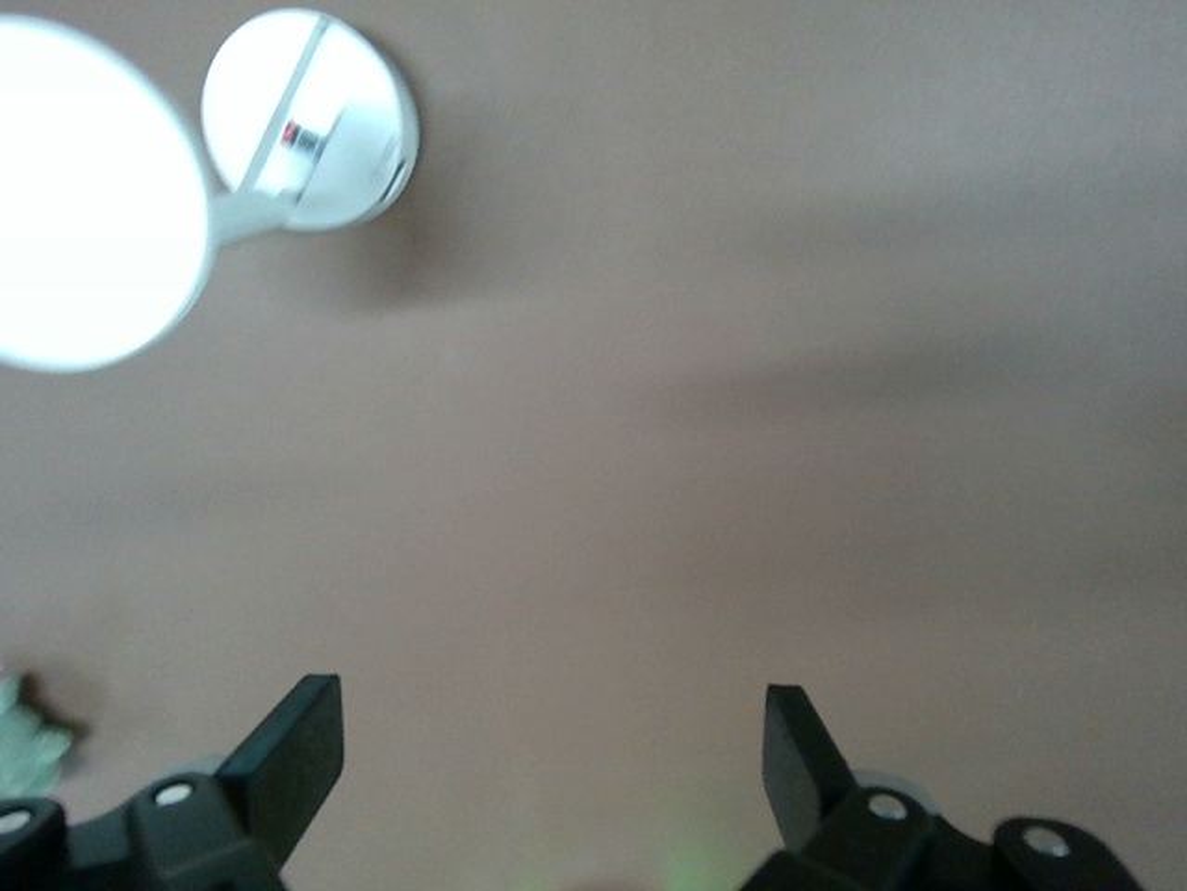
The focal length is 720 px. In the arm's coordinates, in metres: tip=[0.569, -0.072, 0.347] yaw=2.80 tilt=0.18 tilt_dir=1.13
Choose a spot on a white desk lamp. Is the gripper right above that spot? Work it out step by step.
White desk lamp: at (114, 227)
Spot straight below the gripper: (593, 409)
Error right in the picture: about -0.169 m
Error up in the picture: about 0.117 m
Picture right, in the arm's axes = (cos(yaw), sin(yaw)) = (cos(2.80), sin(2.80)) = (-0.942, 0.335)
Picture up, in the arm's axes = (-sin(yaw), cos(yaw)) = (-0.335, -0.942)
Move = error right * picture right + error up * picture up = -0.169 * (-0.942, 0.335) + 0.117 * (-0.335, -0.942) = (0.120, -0.167) m
New position = tip + move = (0.569, -0.072) + (0.120, -0.167) = (0.689, -0.239) m
Distance to move = sqrt(0.120^2 + (-0.167)^2) = 0.206 m
Lined up (within 0.02 m)? 0.206 >= 0.02, so no
